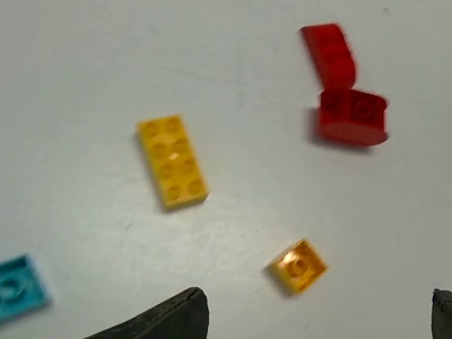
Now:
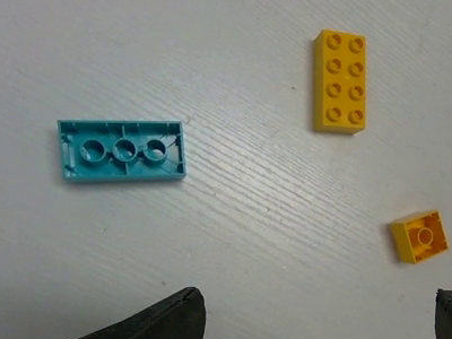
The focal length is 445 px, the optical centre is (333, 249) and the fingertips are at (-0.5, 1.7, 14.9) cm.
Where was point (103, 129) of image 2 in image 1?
out of view
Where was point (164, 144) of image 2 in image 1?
[18, 278]
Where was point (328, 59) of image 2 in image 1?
[150, 147]
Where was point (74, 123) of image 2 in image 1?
out of view
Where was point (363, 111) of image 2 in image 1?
[200, 179]
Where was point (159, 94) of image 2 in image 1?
[2, 233]
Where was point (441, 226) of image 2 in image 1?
[313, 251]
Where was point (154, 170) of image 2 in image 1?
[17, 306]
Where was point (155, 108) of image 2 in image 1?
[2, 249]
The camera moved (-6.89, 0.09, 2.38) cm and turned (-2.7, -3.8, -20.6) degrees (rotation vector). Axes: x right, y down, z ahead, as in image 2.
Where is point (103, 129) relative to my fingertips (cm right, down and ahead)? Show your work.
Match in image 1: out of view, so can't triangulate
Depth ≈ 24.8 cm
Right of the camera ≈ -13.0 cm
Down from the camera ≈ -6.8 cm
From the fingertips = (right, down, depth) - fingertips = (-13.0, -6.8, 24.8) - (-0.5, 1.7, 14.9) = (-12.5, -8.5, 9.9) cm
Would closing now pinch that exact spot? no
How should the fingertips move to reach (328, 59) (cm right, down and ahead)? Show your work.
Match in image 1: (150, 147)
Lens distortion: small
Without the rotation = (150, 147) rotated by (2.7, 3.8, 20.6) degrees = (231, 75)
Parallax in x = 231 - 328 = -97 px
Pixels from centre = 231 - 333 = -102 px
Depth = (focal length * move right - pixels from centre * move ahead) / parallax = (445 * (-6.89) - (-102) * 2.38) / (-97) = (-3066.05 - (-242.76)) / (-97) = -2823.29 / (-97) = 29.1 cm
Right of the camera ≈ -0.4 cm
Down from the camera ≈ -12.6 cm
From the fingertips = (right, down, depth) - fingertips = (-0.4, -12.6, 29.1) - (-0.5, 1.7, 14.9) = (0.1, -14.3, 14.2) cm
Would closing now pinch that exact spot? no
